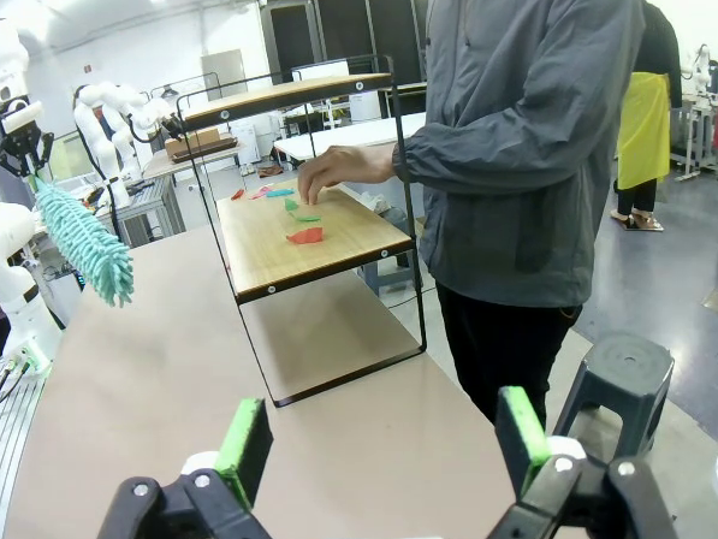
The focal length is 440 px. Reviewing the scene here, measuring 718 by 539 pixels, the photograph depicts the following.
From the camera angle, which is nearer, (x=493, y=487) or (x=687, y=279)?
(x=493, y=487)

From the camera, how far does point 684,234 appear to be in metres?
2.284

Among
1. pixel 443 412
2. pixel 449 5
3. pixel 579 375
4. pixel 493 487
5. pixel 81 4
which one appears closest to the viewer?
pixel 493 487

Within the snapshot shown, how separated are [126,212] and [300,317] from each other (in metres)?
1.947

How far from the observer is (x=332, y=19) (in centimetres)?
664.4

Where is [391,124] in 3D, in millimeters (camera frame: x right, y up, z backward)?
(177, 800, -2295)

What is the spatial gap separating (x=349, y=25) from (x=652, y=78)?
622.0cm

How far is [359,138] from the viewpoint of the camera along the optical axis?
2014 millimetres

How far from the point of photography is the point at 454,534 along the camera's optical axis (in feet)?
1.046

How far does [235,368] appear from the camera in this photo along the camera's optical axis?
0.580m

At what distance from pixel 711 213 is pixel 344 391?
335.7cm

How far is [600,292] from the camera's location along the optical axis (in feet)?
6.381

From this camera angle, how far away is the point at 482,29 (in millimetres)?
518

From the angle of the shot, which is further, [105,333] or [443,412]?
[105,333]

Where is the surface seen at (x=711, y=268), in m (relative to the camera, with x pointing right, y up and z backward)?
(2.001, 0.015, -1.879)

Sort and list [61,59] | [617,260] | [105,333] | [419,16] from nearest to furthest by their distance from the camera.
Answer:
[105,333], [617,260], [61,59], [419,16]

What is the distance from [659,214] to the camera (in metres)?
2.602

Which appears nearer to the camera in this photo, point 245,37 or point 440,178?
point 440,178

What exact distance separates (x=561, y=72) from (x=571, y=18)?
7.3 cm

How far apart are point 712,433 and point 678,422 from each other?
14.4cm

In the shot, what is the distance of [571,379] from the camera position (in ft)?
4.920

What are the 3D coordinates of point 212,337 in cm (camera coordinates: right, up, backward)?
(-23.5, -10.8, -66.1)

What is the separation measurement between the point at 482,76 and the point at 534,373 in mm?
509
